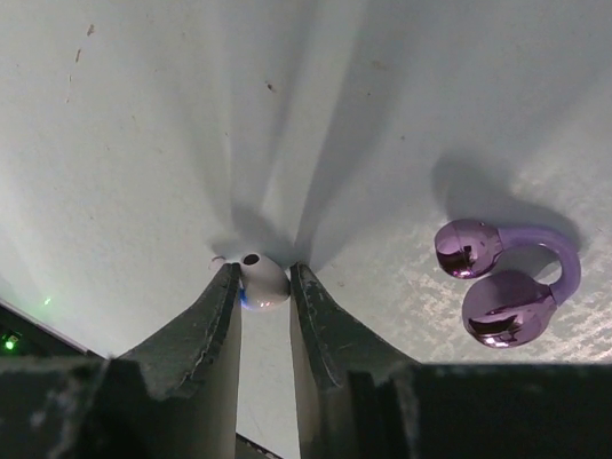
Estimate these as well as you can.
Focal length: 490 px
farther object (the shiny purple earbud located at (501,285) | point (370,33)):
the shiny purple earbud located at (501,285)
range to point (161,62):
108 mm
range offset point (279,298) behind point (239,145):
26 mm
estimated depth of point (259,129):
111 mm
